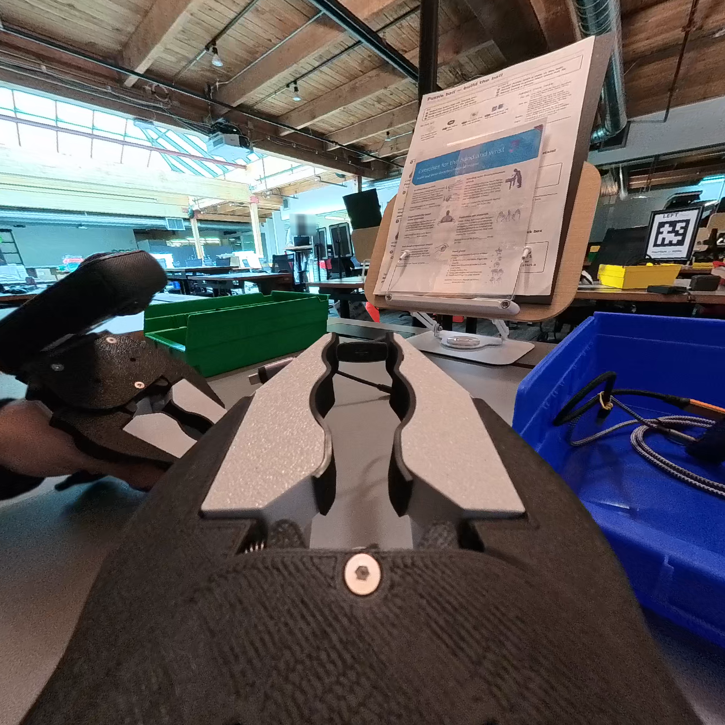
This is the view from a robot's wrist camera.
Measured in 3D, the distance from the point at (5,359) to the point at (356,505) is 0.8 ft.
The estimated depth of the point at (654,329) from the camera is 1.0 ft.
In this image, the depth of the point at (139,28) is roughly 11.0 ft.
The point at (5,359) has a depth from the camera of 0.6 ft.
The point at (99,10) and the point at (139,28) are 1.1 ft apart.
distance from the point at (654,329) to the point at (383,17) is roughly 16.2 ft
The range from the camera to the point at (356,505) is 0.7 ft.
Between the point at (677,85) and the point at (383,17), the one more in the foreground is the point at (383,17).
